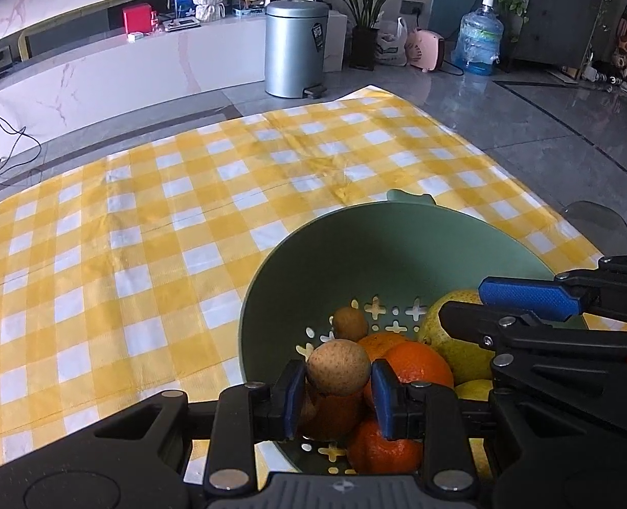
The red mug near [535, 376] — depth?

red mug not visible

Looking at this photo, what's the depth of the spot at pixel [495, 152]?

~1.33 meters

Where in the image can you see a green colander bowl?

[392, 223]

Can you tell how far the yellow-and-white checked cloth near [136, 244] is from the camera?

~0.32 meters

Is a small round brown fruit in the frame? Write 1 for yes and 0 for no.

1

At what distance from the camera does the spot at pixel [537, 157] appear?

~1.35 meters

